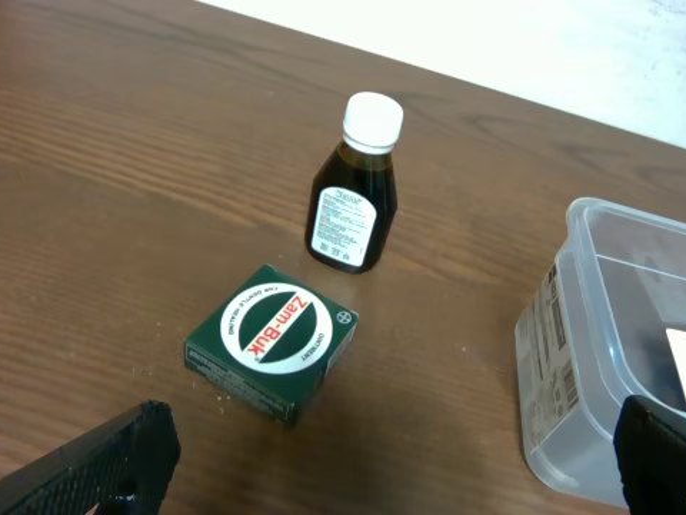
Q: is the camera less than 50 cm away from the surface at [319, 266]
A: Yes
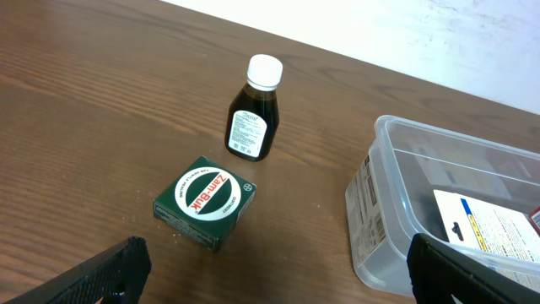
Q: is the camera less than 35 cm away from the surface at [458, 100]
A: No
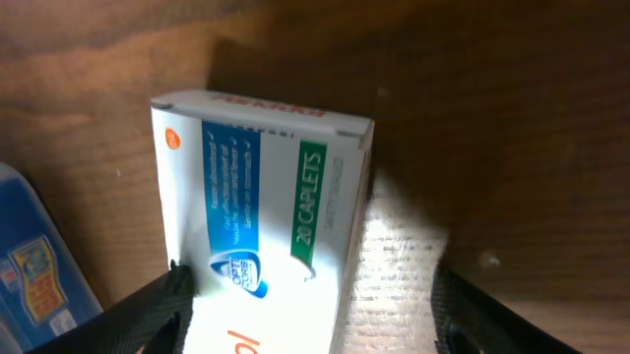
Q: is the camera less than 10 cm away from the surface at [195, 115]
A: Yes
